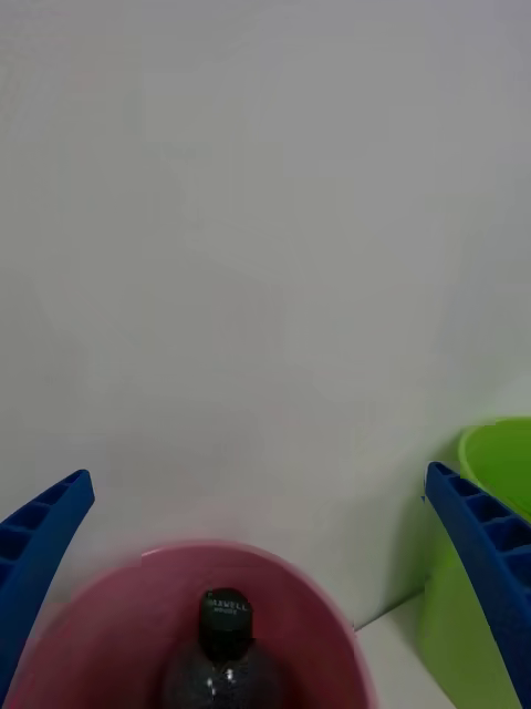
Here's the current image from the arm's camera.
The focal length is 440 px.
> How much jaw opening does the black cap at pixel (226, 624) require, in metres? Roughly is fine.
Probably around 0.03 metres.
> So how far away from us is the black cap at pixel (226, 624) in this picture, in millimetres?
Approximately 256 millimetres.
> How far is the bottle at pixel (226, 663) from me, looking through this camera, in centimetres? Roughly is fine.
25 centimetres or so.
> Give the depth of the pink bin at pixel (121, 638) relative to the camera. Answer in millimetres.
259 millimetres from the camera.
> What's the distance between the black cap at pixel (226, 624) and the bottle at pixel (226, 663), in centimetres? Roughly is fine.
Roughly 2 centimetres in a straight line.
